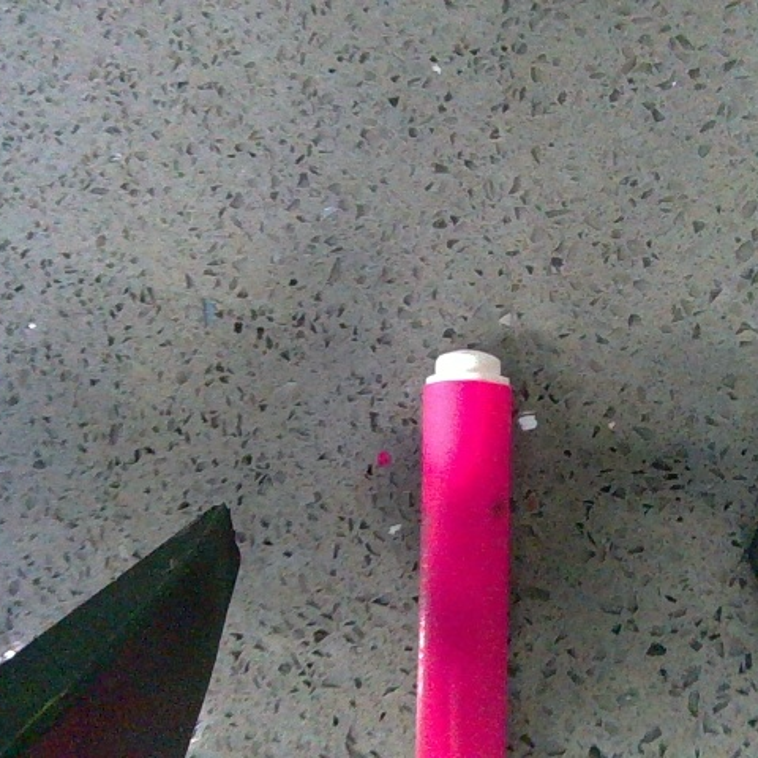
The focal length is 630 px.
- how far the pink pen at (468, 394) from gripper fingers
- 2.2 centimetres
